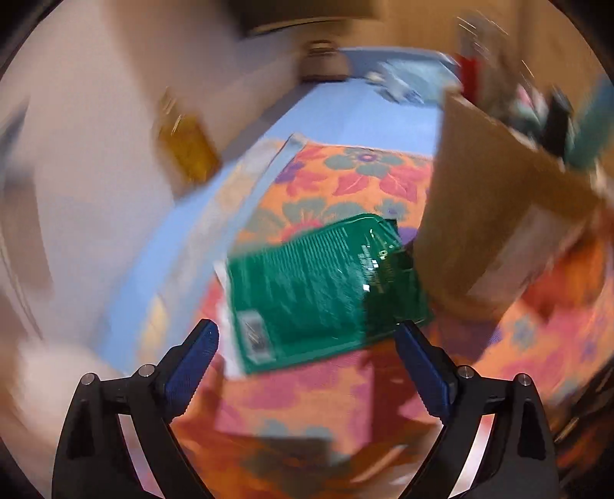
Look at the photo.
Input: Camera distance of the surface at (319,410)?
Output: Around 118 millimeters.
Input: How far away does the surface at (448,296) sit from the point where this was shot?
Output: Around 118 millimeters.
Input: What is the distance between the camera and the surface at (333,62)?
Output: Around 382 millimeters.
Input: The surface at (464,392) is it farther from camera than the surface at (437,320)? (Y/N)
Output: N.
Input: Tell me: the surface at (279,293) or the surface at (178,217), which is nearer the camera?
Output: The surface at (279,293).
